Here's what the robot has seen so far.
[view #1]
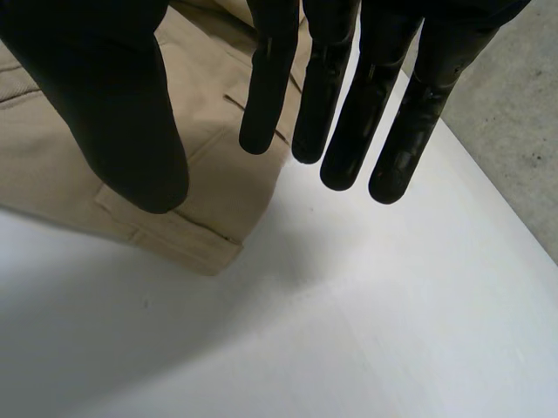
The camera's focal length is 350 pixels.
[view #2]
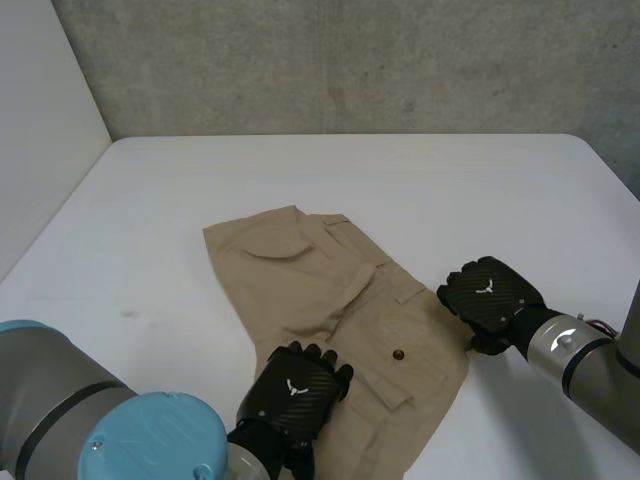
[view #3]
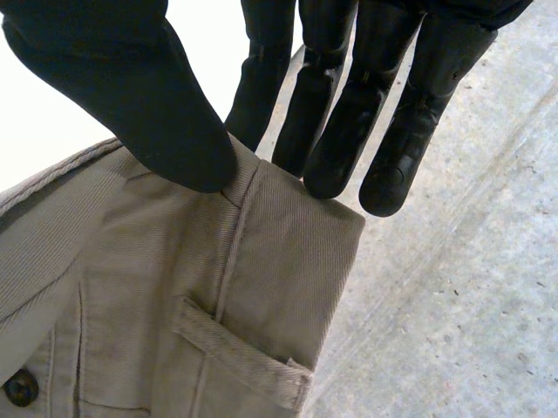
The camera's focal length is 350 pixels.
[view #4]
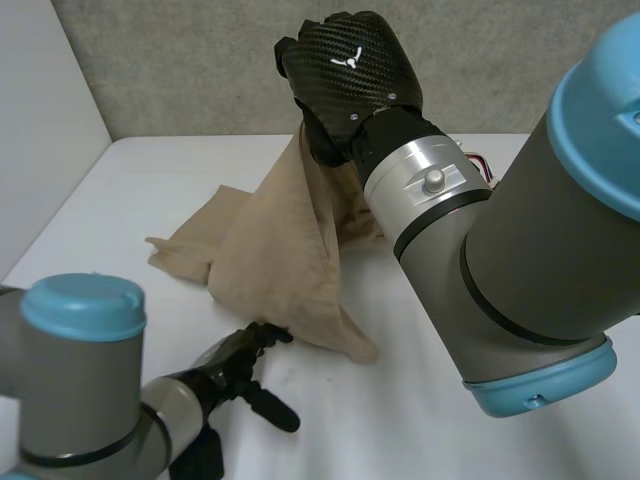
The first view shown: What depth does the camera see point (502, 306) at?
32.8cm

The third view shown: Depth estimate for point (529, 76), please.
67.1cm

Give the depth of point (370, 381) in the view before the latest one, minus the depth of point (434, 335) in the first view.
37.3cm

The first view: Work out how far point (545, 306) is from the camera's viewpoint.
40.4cm

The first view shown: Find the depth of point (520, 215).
58.3cm

